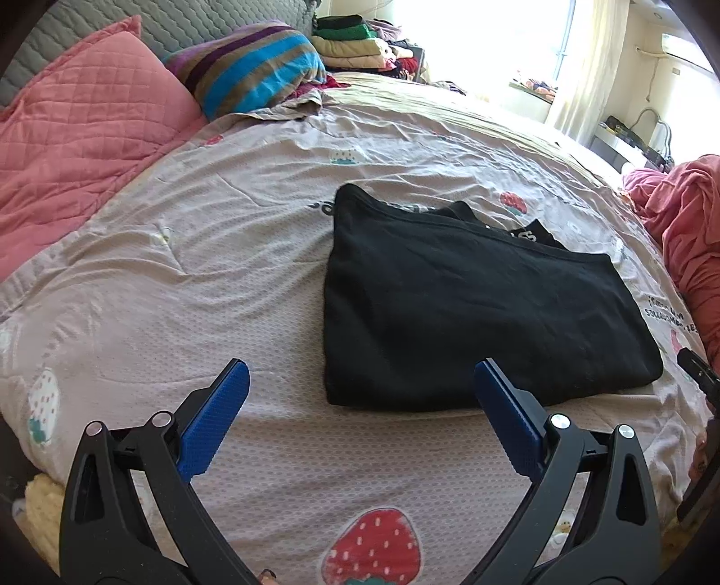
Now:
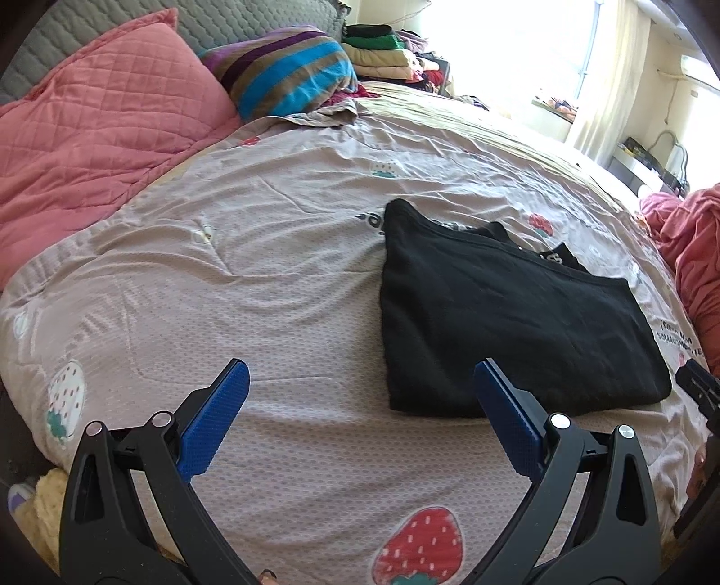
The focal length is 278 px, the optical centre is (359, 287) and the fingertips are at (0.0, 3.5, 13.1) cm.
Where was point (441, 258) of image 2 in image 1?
[394, 242]
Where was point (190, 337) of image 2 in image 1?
[145, 338]
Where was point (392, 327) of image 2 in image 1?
[330, 317]
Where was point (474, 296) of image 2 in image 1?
[429, 279]
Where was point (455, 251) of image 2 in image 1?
[410, 234]
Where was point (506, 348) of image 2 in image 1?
[464, 334]
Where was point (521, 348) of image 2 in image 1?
[482, 333]
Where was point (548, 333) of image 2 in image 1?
[515, 315]
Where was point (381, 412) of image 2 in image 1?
[324, 406]
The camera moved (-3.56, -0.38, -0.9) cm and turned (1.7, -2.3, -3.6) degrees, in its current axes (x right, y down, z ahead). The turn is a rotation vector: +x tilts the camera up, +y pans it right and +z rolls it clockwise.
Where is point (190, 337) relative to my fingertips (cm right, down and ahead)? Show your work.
Same point in image 1: (145, 338)
Lens distortion: too large to triangulate
Depth by eye ≈ 18.7 cm
Right of the camera ≈ -13.3 cm
Down from the camera ≈ 4.0 cm
Offset = (right, down, depth) − fingertips = (-13.3, 4.0, 18.7) − (0.0, 3.5, 13.1) = (-13.3, 0.5, 5.6) cm
Between the fingers? no
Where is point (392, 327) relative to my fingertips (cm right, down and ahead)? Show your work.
Same point in image 1: (330, 317)
Lens distortion: small
With the camera's turn undone = (330, 317) rotated by (-1.7, 2.3, 3.6) degrees = (339, 324)
Disparity in x = 339 − 392 = -53 px
Pixels from centre = 339 − 359 = -20 px
Depth = (focal length × move right − pixels from centre × move ahead) / disparity = (278 × (-3.56) − (-20) × (-0.9)) / (-53) = (-989.68 − 18) / (-53) = -1007.68 / (-53) = 19.0 cm
Right of the camera = (x − centre x) × depth / focal length = (392 − 359) × 19.0 / 278 = 2.3 cm
Down from the camera = (y − centre y) × depth / focal length = (327 − 287) × 19.0 / 278 = 2.7 cm
Offset = (right, down, depth) − fingertips = (2.3, 2.7, 19.0) − (0.0, 3.5, 13.1) = (2.3, -0.8, 5.9) cm
Between the fingers? no
